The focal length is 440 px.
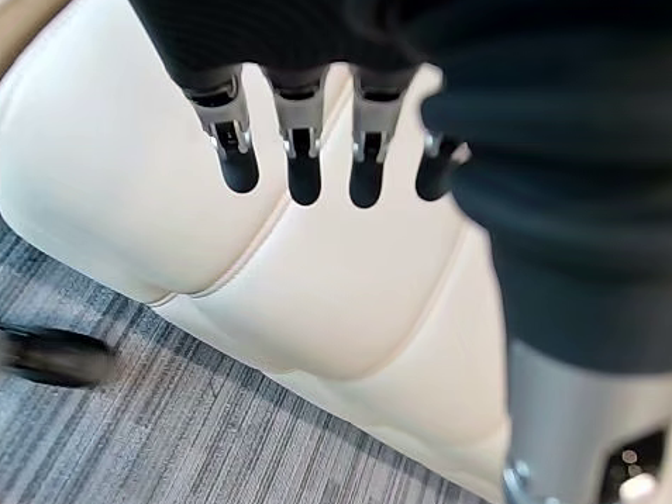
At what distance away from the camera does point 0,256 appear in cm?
57.6

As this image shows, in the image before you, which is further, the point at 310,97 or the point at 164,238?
the point at 164,238

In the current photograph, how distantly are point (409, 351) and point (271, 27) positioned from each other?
1.242 ft

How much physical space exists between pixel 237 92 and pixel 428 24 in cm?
8.7

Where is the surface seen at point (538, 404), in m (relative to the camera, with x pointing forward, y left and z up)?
(0.058, -0.028, -0.021)

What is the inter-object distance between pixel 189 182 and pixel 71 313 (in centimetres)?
40.1

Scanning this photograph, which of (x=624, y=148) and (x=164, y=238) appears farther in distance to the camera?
(x=164, y=238)

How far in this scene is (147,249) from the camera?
33.2cm

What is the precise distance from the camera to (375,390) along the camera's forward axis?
457 millimetres

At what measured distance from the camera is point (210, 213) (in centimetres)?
32.3

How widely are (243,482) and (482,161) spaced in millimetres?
740

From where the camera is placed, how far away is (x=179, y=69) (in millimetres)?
95

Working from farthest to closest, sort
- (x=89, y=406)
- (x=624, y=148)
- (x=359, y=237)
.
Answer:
(x=89, y=406) > (x=359, y=237) > (x=624, y=148)

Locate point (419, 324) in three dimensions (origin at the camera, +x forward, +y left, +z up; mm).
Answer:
(411, -79, -70)

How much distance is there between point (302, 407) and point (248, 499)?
0.154 meters

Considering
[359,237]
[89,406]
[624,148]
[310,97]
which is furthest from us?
[89,406]

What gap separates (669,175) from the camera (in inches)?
1.72

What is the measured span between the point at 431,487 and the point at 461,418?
502 millimetres

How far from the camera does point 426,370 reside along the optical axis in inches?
17.12

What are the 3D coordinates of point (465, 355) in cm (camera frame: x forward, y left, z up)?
(44.0, -13.3, -10.7)

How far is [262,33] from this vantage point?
0.075m

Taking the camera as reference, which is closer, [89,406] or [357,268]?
[357,268]

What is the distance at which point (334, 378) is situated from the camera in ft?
1.471
